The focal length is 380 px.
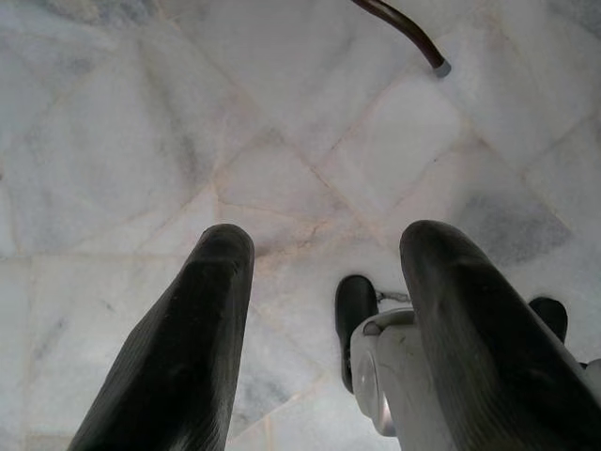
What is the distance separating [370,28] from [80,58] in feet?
1.662

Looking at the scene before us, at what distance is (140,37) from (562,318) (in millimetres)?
842

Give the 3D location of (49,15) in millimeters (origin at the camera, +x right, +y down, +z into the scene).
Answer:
(-449, -372, 667)

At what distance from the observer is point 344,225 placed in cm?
62.9

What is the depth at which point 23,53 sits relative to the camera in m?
0.665

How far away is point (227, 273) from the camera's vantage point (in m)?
0.075

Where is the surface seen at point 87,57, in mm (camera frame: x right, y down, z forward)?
(-377, -294, 659)

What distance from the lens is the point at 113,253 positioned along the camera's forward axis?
0.644m

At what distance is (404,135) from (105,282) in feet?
1.839

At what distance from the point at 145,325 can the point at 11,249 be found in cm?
75.0

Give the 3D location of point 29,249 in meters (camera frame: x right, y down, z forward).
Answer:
(-0.470, 0.040, 0.648)

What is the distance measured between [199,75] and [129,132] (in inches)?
6.11

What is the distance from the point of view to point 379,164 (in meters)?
0.631

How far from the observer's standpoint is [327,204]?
0.631 metres

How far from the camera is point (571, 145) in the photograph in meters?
0.624

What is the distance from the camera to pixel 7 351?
642 millimetres

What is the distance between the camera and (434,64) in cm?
60.2

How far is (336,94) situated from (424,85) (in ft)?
0.488
